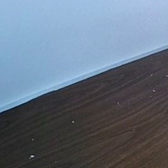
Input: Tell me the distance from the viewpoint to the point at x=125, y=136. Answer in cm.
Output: ~50 cm
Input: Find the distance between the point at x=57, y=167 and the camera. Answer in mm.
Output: ~424 mm
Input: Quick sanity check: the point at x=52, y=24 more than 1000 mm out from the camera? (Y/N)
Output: N
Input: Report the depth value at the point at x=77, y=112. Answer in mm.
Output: ~557 mm
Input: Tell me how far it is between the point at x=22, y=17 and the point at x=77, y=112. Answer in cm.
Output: ~28 cm
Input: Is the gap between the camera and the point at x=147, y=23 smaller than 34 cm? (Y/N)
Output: N
